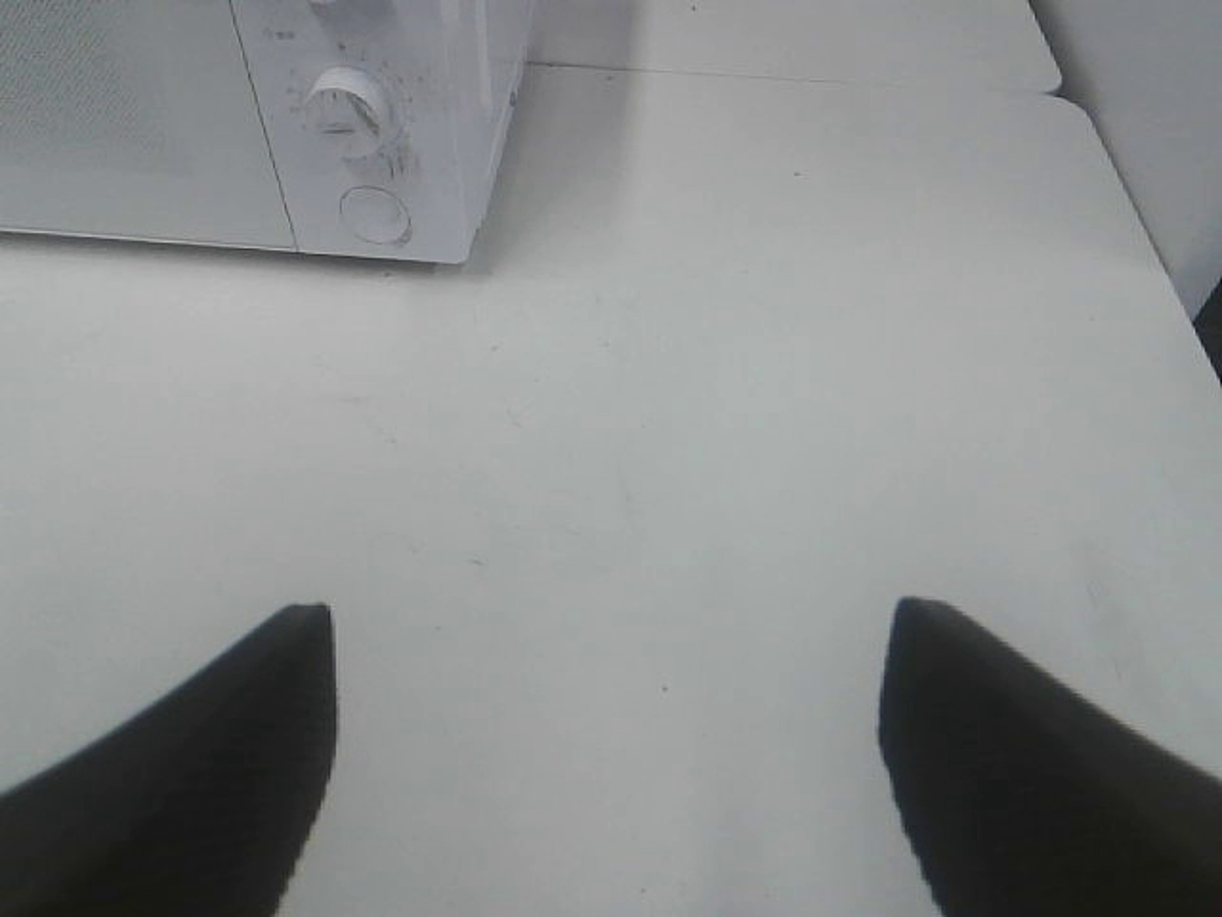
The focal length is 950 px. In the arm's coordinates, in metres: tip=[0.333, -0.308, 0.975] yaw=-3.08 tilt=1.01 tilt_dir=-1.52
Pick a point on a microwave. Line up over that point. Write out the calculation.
Microwave: at (291, 125)
Going straight down, the gripper lands: below the picture
Gap right in the picture ≈ -0.142 m
Gap up in the picture ≈ 0.346 m
Picture right, in the arm's axes = (cos(yaw), sin(yaw)) = (cos(-3.08), sin(-3.08)) = (-0.998, -0.062)
Picture up, in the arm's axes = (-sin(yaw), cos(yaw)) = (0.062, -0.998)
Move = gap right × picture right + gap up × picture up = -0.142 × (-0.998, -0.062) + 0.346 × (0.062, -0.998) = (0.163, -0.337) m
Goal = tip + move = (0.333, -0.308) + (0.163, -0.337) = (0.496, -0.645) m
Distance to move = √(0.163² + (-0.337)²) = 0.374 m
Lined up before moving (within 0.02 m)? 0.374 ≥ 0.02, so no
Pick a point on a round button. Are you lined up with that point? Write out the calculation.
Round button: at (375, 214)
Going straight down, the gripper lands: below the picture
Gap right in the picture ≈ -0.108 m
Gap up in the picture ≈ 0.340 m
Picture right, in the arm's axes = (cos(yaw), sin(yaw)) = (cos(-3.08), sin(-3.08)) = (-0.998, -0.062)
Picture up, in the arm's axes = (-sin(yaw), cos(yaw)) = (0.062, -0.998)
Move = gap right × picture right + gap up × picture up = -0.108 × (-0.998, -0.062) + 0.340 × (0.062, -0.998) = (0.129, -0.333) m
Goal = tip + move = (0.333, -0.308) + (0.129, -0.333) = (0.462, -0.641) m
Distance to move = √(0.129² + (-0.333)²) = 0.357 m
Lined up (within 0.02 m)? 0.357 ≥ 0.02, so no
